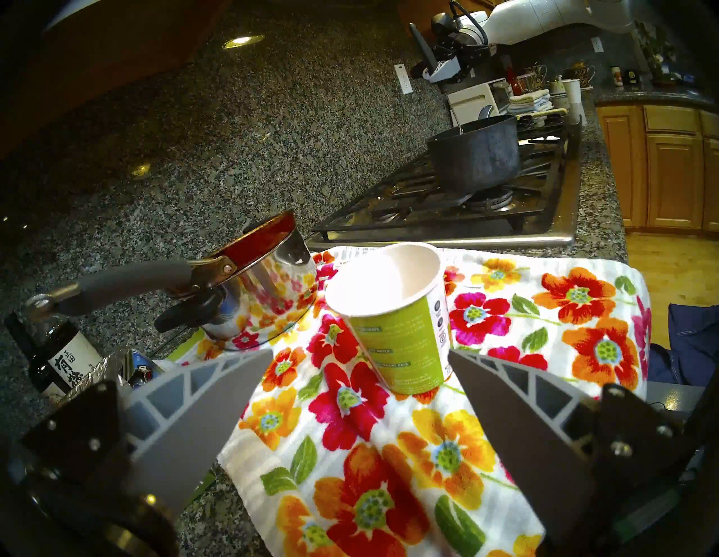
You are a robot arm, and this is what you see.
| camera proximity point (412, 107) vs the white paper cup located at (393, 311) | The white paper cup located at (393, 311) |
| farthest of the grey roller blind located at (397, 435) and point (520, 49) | Not in this picture |
